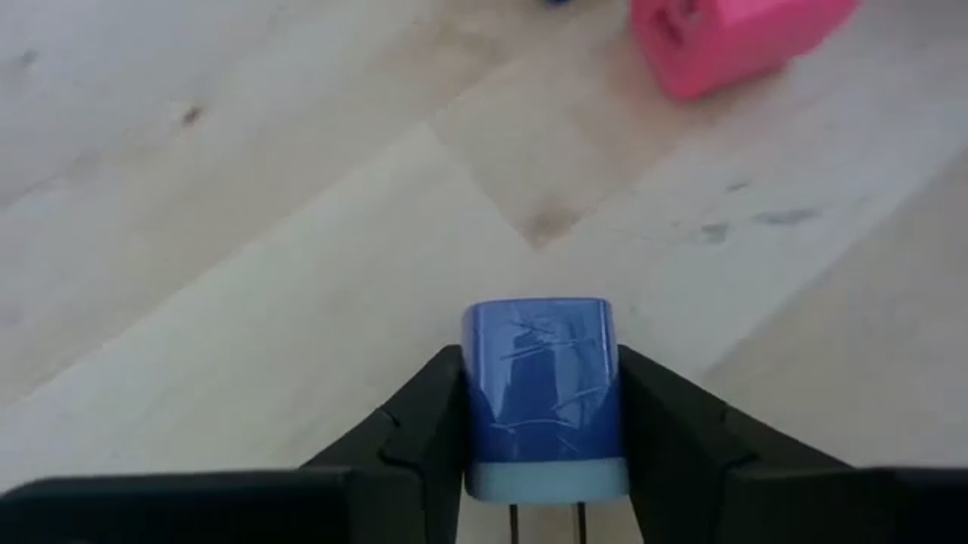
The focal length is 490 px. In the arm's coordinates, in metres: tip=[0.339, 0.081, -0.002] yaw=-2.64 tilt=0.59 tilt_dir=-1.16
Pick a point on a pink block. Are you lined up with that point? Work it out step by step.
Pink block: at (714, 43)
Going straight down, the gripper lands at: (533, 362)
Gap right in the image ≈ 0.039 m
Gap up in the image ≈ 0.070 m
Image right, in the arm's axes = (cos(yaw), sin(yaw)) = (cos(-2.64), sin(-2.64)) = (-0.877, -0.481)
Image up, in the arm's axes = (-sin(yaw), cos(yaw)) = (0.481, -0.877)
Move = gap right × image right + gap up × image up = 0.039 × (-0.877, -0.481) + 0.070 × (0.481, -0.877) = (-0.001, -0.080) m
Goal = tip + move = (0.339, 0.081) + (-0.001, -0.080) = (0.338, 0.001) m
Distance to move = √((-0.001)² + (-0.080)²) = 0.080 m
Lined up (within 0.02 m)? 0.080 ≥ 0.02, so no
